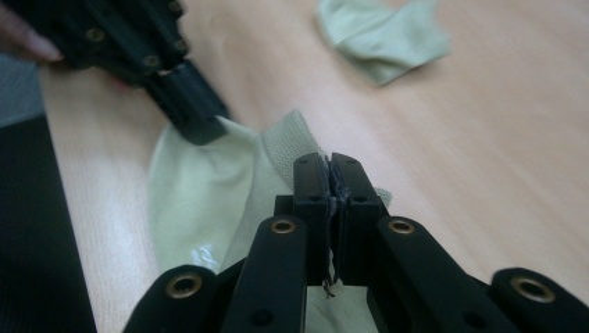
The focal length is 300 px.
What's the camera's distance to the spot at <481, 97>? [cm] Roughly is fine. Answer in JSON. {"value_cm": 23}
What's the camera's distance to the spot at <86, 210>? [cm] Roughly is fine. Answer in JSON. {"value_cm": 16}
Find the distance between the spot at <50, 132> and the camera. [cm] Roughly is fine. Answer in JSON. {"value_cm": 19}
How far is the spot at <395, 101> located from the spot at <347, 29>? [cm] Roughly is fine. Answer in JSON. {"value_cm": 8}
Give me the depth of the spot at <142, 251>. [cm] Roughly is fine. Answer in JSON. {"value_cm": 16}
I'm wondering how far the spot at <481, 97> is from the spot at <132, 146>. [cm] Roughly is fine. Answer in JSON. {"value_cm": 25}
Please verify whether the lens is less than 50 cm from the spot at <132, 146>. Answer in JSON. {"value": true}
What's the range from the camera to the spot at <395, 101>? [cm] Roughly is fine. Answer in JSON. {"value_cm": 22}
